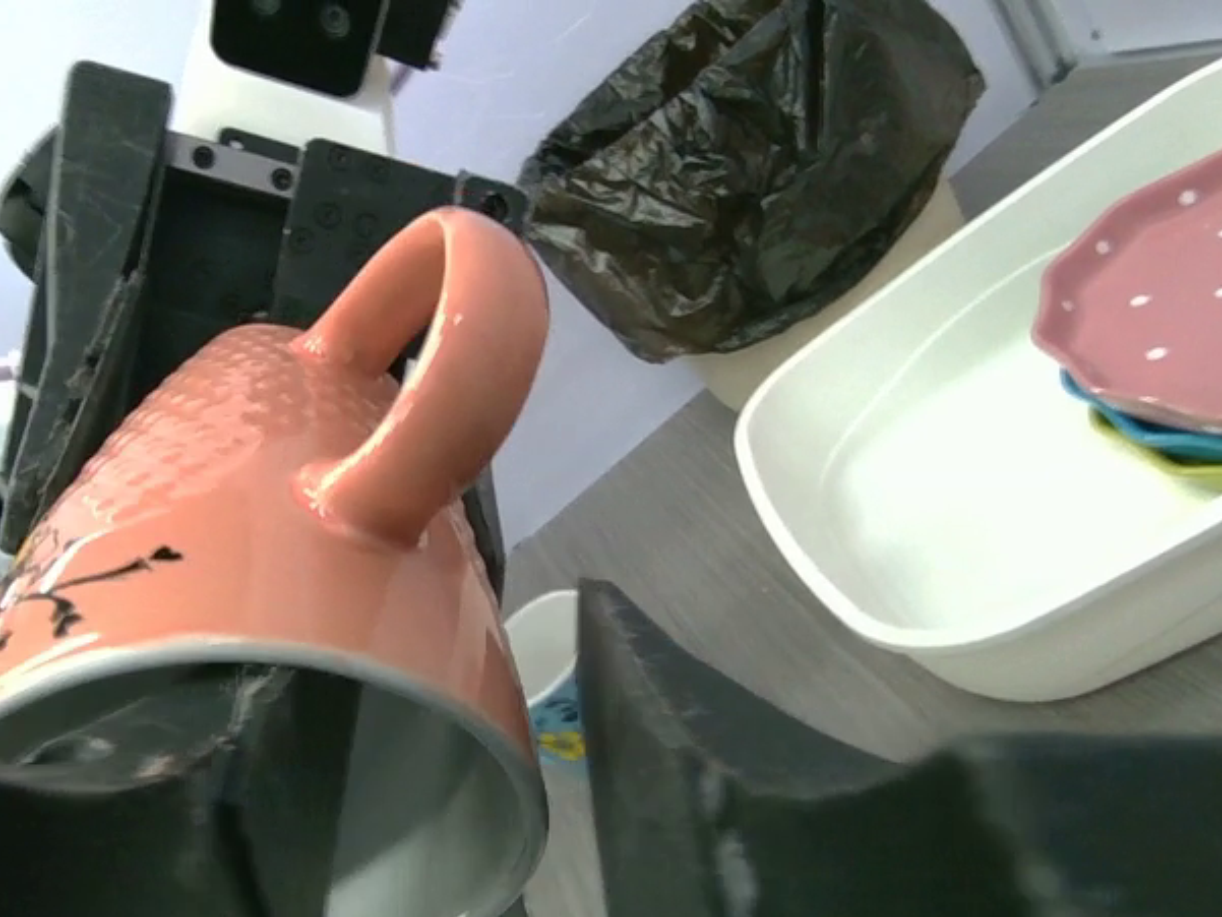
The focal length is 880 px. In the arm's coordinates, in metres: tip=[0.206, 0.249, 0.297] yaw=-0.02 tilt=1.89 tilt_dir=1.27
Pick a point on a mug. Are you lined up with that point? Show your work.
Mug: at (255, 537)
Where the gripper would land if lowered vertically: (466, 590)
Gap right in the image ≈ 0.000 m
Gap up in the image ≈ -0.034 m (measured parallel to the ground, though from here the point appears above the landing spot)
Image right, in the arm's axes = (cos(yaw), sin(yaw)) = (cos(-0.02), sin(-0.02)) = (1.000, -0.020)
Image up, in the arm's axes = (-sin(yaw), cos(yaw)) = (0.020, 1.000)
Move = gap right · image right + gap up · image up = 0.000 · (1.000, -0.020) + (-0.034) · (0.020, 1.000) = (-0.001, -0.034) m
Goal = tip + move = (0.206, 0.249) + (-0.001, -0.034) = (0.205, 0.215) m
Length of the move = √((-0.001)² + (-0.034)²) = 0.034 m
Lined up (within 0.02 m)? 0.034 ≥ 0.02, so no
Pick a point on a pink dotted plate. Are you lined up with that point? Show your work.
Pink dotted plate: at (1188, 316)
Where the gripper would land if lowered vertically: (466, 590)
Gap right in the image ≈ 0.237 m
Gap up in the image ≈ 0.260 m
Image right, in the arm's axes = (cos(yaw), sin(yaw)) = (cos(-0.02), sin(-0.02)) = (1.000, -0.020)
Image up, in the arm's axes = (-sin(yaw), cos(yaw)) = (0.020, 1.000)
Move = gap right · image right + gap up · image up = 0.237 · (1.000, -0.020) + 0.260 · (0.020, 1.000) = (0.242, 0.255) m
Goal = tip + move = (0.206, 0.249) + (0.242, 0.255) = (0.448, 0.504) m
Length of the move = √(0.242² + 0.255²) = 0.352 m
Lined up (within 0.02 m)? 0.352 ≥ 0.02, so no
